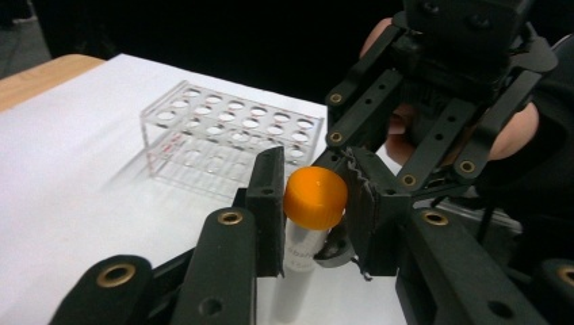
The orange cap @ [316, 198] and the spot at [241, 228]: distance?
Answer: ~3.5 cm
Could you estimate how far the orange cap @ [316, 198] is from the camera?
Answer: ~9.6 cm
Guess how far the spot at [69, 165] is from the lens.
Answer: ~29.0 cm
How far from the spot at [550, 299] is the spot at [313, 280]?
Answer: ~20.0 cm
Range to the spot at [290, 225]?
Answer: ~10.3 cm
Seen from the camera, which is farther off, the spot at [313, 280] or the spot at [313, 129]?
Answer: the spot at [313, 129]
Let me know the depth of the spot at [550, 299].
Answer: ~5.4 cm
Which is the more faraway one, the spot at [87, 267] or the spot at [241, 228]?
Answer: the spot at [87, 267]
